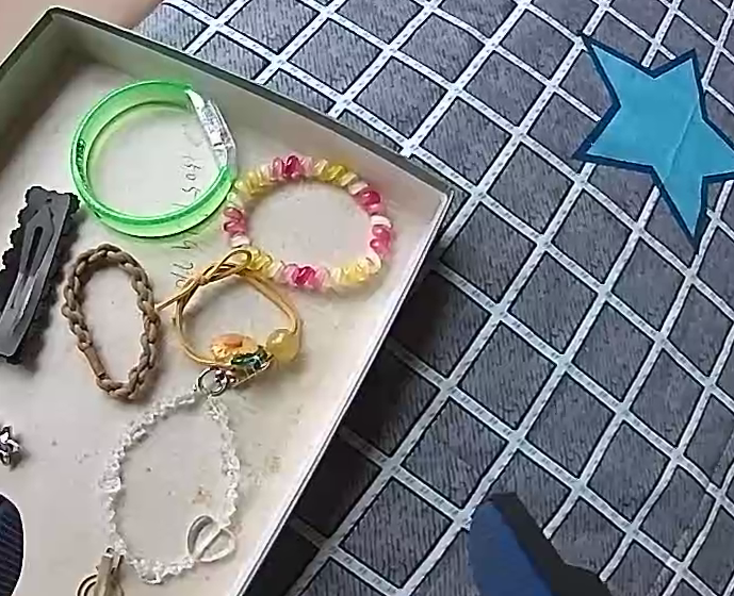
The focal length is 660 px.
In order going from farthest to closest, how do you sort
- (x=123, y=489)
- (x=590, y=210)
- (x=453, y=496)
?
1. (x=590, y=210)
2. (x=453, y=496)
3. (x=123, y=489)

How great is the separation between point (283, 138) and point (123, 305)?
105mm

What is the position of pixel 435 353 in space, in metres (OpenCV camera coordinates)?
(0.030, 0.024, 0.289)

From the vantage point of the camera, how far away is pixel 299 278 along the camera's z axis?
0.904 ft

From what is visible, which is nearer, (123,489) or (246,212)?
(123,489)

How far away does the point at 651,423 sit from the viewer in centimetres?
29.8

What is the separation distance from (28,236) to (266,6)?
0.565 ft

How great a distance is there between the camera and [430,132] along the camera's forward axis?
31.6 centimetres

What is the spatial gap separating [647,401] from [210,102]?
0.25m

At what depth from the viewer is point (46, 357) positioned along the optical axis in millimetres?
256

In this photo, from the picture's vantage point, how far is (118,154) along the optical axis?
28.4 cm

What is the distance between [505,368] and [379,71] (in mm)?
159

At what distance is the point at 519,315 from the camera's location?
11.80 inches

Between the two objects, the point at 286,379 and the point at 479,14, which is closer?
the point at 286,379

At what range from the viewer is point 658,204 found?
12.96 inches

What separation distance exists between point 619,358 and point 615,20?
20.8 centimetres

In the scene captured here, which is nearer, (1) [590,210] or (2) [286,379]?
(2) [286,379]

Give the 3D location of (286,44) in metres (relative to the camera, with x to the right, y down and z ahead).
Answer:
(-0.038, -0.131, 0.317)

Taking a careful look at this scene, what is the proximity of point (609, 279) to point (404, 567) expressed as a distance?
16.9 centimetres

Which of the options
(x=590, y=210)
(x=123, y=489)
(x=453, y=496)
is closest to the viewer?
(x=123, y=489)

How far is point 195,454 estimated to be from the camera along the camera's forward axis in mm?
258

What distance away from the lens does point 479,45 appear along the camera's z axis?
335mm

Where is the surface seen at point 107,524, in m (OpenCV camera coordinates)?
(-0.105, 0.094, 0.243)
